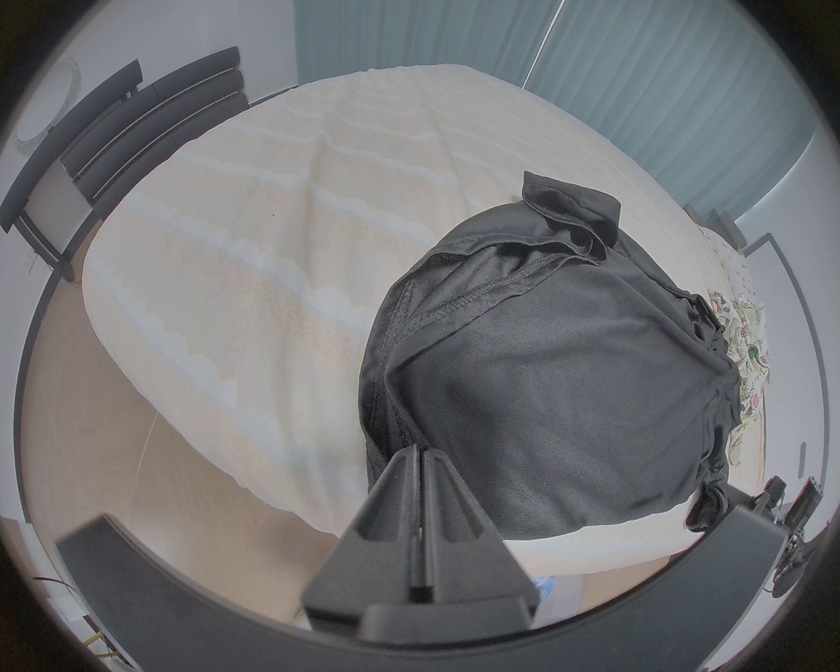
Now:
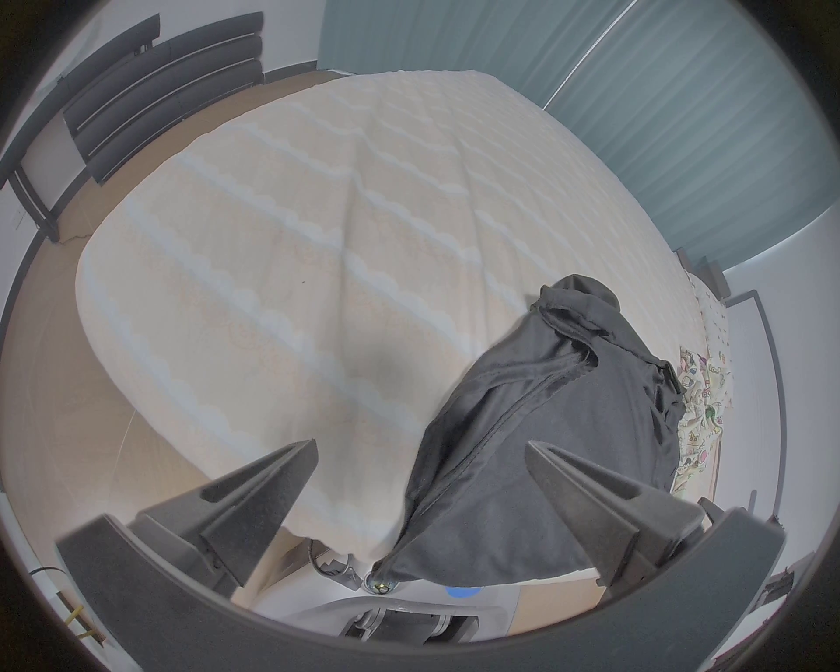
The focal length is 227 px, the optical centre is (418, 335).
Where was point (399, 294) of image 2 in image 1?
[370, 213]
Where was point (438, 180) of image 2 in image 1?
[409, 133]
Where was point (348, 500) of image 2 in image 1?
[307, 434]
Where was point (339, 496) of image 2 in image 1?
[295, 429]
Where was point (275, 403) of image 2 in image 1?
[233, 319]
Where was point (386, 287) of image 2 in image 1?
[356, 208]
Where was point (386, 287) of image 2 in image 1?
[355, 208]
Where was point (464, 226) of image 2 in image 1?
[438, 160]
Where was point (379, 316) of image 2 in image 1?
[347, 231]
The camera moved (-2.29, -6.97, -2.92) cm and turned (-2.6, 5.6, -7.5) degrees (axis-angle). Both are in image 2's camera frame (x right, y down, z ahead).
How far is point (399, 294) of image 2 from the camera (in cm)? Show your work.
In image 1: (370, 213)
Lens distortion: too large to triangulate
Estimated depth ≈ 17.4 cm
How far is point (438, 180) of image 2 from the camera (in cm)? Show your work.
In image 1: (409, 133)
Lens distortion: too large to triangulate
Estimated depth ≈ 23.0 cm
